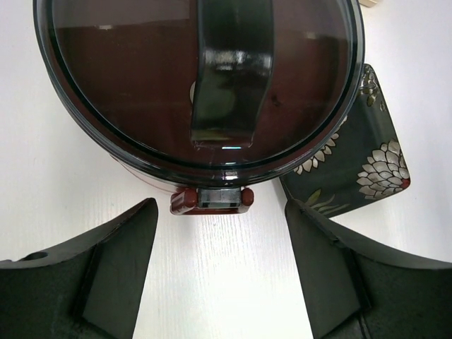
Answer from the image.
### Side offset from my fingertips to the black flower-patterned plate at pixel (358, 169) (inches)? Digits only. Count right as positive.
7

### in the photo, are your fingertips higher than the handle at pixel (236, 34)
No

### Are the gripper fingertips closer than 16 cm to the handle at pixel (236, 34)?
Yes

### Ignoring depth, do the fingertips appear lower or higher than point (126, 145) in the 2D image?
Lower

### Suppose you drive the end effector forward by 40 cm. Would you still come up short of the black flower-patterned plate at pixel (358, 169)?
No

